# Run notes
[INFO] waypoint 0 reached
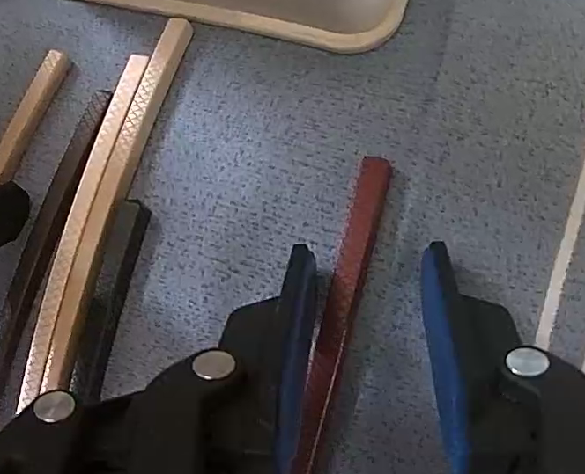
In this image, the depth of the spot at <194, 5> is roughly 5.8 in.
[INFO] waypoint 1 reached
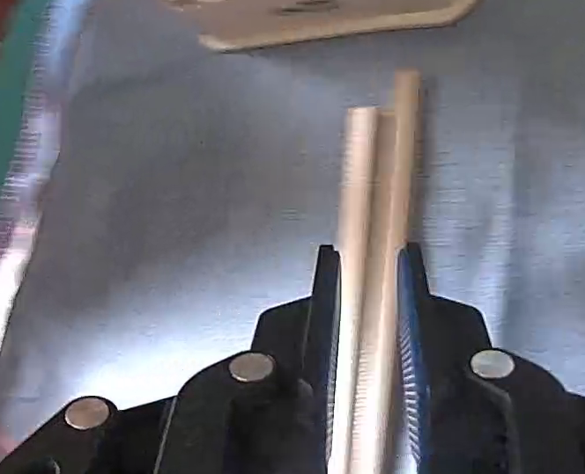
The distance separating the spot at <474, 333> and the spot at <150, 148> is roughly 7.4 in.
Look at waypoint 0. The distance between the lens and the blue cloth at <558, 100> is 4.9 in.
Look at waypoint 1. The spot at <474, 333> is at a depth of 3.6 in.
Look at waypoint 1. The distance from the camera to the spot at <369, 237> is 6.6 in.
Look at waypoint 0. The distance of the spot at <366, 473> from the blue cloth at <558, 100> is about 4.1 in.
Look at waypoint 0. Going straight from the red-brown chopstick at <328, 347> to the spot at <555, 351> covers 2.1 in.
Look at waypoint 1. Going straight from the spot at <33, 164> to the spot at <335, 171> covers 7.9 in.
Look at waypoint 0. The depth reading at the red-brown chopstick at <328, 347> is 4.9 in.
